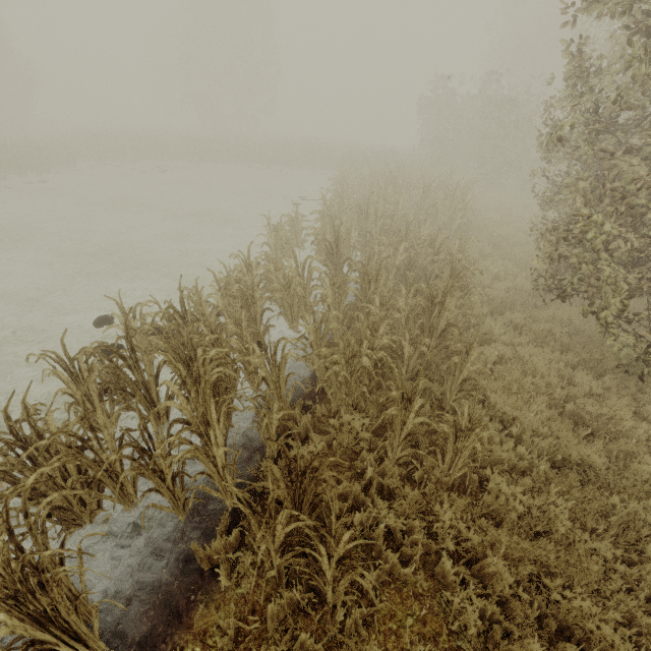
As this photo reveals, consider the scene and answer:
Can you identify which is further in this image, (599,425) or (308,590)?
(599,425)

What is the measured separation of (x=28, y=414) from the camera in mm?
3072

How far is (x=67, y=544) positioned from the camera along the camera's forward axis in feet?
12.3

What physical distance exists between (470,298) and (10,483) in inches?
283

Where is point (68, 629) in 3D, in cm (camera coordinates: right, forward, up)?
(-208, 264, -246)

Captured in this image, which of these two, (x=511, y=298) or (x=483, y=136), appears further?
(x=483, y=136)

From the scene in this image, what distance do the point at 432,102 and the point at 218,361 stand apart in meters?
24.2

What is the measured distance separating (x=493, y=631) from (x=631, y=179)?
561 centimetres

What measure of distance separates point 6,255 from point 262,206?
10.4 meters

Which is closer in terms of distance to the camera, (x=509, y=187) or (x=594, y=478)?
(x=594, y=478)

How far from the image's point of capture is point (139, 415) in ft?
10.3

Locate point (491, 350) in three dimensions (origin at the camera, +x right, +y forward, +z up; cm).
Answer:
(305, 596, -46)

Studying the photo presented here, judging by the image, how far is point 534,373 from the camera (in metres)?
5.54

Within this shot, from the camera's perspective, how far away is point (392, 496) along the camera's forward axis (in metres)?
4.17

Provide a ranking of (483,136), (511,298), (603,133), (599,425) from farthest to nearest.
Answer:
1. (483,136)
2. (511,298)
3. (603,133)
4. (599,425)

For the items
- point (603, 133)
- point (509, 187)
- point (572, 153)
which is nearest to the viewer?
point (603, 133)

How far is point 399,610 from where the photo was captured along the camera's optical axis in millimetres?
3223

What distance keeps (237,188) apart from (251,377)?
709 inches

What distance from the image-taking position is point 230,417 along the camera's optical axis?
4.89 metres

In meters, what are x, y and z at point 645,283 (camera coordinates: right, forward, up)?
(5.39, 5.49, 0.71)

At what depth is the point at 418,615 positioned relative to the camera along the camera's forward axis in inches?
126

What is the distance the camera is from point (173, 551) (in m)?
3.63
